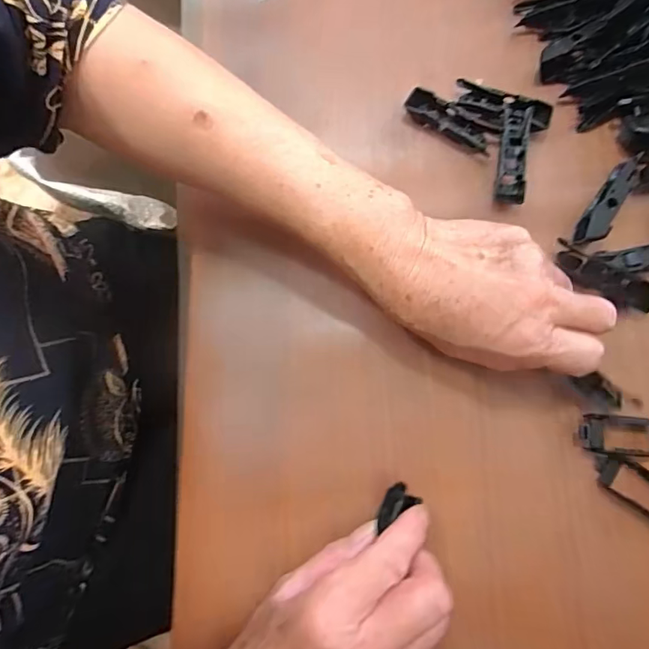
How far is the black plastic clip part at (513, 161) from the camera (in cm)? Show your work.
Edge pixels: (517, 107), (508, 205)
Actual size ≈ 6.6 cm
Size in the image = √((517 - 508)² + (205 - 107)²) = 98 px
Focal length ≈ 480 px
Distance = focal length × actual size / size in the image = 480 × 6.6 / 98 = 32.3 cm
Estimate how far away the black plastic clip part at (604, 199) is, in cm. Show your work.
Edge pixels: (636, 157), (582, 246)
Actual size ≈ 6.7 cm
Size in the image = √((636 - 582)² + (246 - 157)²) = 104 px
Distance = focal length × actual size / size in the image = 480 × 6.7 / 104 = 30.9 cm
